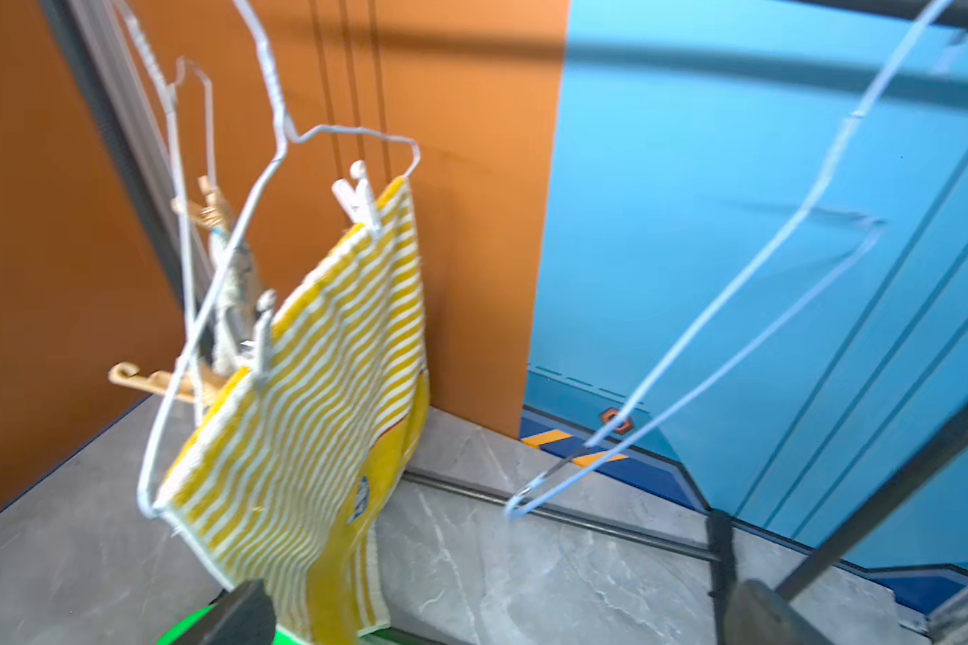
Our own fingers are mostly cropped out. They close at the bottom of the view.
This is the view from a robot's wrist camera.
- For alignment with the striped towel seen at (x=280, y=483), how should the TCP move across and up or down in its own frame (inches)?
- 6.7 inches to the left; 6.4 inches down
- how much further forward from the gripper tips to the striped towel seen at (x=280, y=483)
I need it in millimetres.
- 209 millimetres
